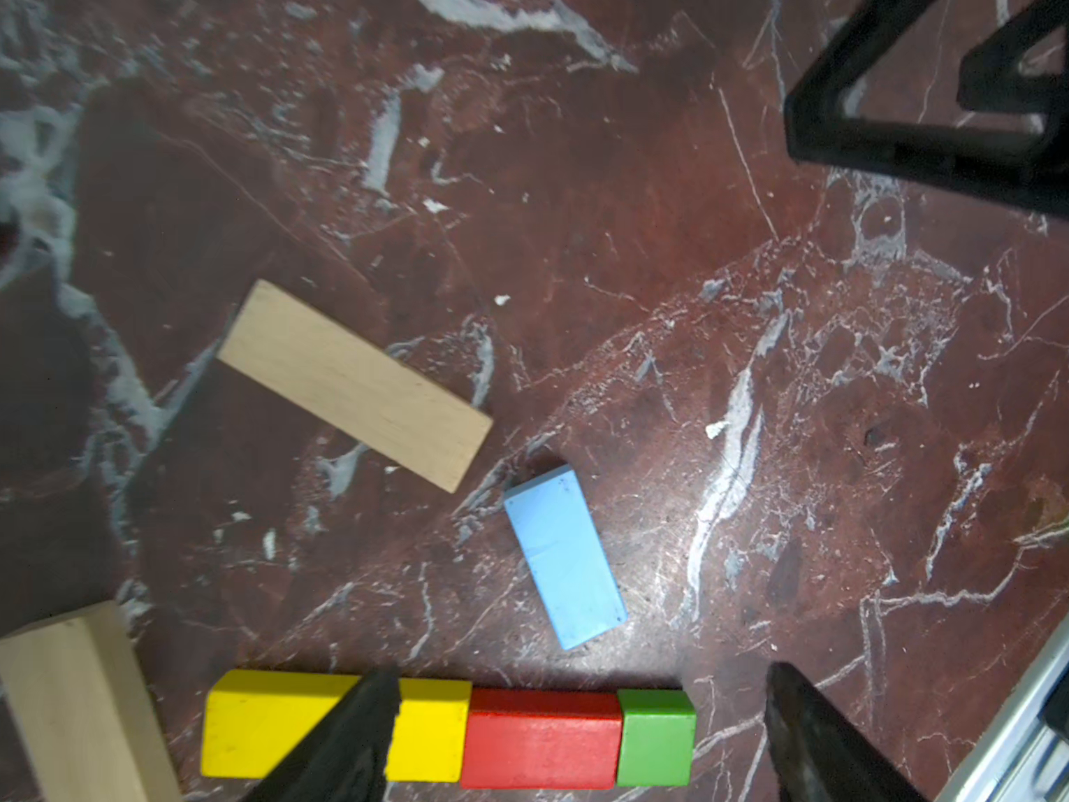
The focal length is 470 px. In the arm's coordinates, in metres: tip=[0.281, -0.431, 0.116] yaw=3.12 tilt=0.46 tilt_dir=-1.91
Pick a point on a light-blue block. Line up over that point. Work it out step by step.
Light-blue block: at (546, 505)
Going straight down, the gripper lands at: (547, 552)
Gap right in the picture ~ 0.000 m
Gap up in the picture ~ 0.017 m
Picture right, in the arm's axes = (cos(yaw), sin(yaw)) = (cos(3.12), sin(3.12)) = (-1.000, 0.022)
Picture up, in the arm's axes = (-sin(yaw), cos(yaw)) = (-0.022, -1.000)
Move = gap right * picture right + gap up * picture up = 0.000 * (-1.000, 0.022) + 0.017 * (-0.022, -1.000) = (0.000, -0.017) m
Target = tip + move = (0.281, -0.431) + (0.000, -0.017) = (0.281, -0.448) m
Distance to move = sqrt(0.000**2 + (-0.017)**2) = 0.017 m
Already lined up (within 0.02 m)? 0.017 < 0.02, so yes
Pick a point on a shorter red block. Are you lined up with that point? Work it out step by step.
Shorter red block: at (541, 738)
Going straight down, the gripper lands at: (547, 552)
Gap right in the picture ~ -0.004 m
Gap up in the picture ~ -0.069 m
Picture right, in the arm's axes = (cos(yaw), sin(yaw)) = (cos(3.12), sin(3.12)) = (-1.000, 0.022)
Picture up, in the arm's axes = (-sin(yaw), cos(yaw)) = (-0.022, -1.000)
Move = gap right * picture right + gap up * picture up = -0.004 * (-1.000, 0.022) + (-0.069) * (-0.022, -1.000) = (0.006, 0.069) m
Target = tip + move = (0.281, -0.431) + (0.006, 0.069) = (0.287, -0.362) m
Distance to move = sqrt(0.006**2 + 0.069**2) = 0.069 m
Lined up (within 0.02 m)? 0.069 >= 0.02, so no
